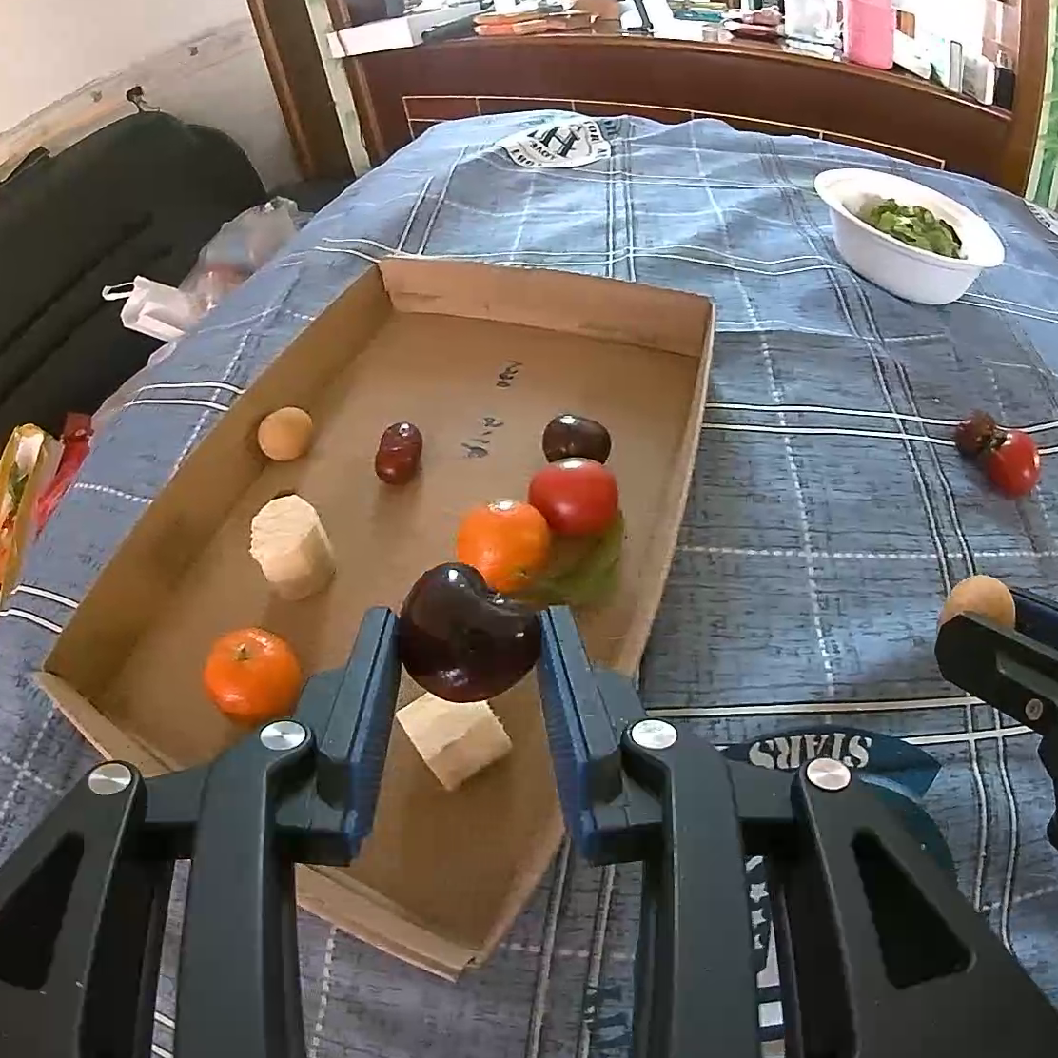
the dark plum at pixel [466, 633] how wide 2.9 cm
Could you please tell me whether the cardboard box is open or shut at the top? The cardboard box is open at the top.
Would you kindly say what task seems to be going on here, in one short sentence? A gripper seems to be moving pieces of fruit and other small items into or out of a cardboard box.
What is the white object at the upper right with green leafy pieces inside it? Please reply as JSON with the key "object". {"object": "bowl"}
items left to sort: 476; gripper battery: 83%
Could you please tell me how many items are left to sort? 476 items
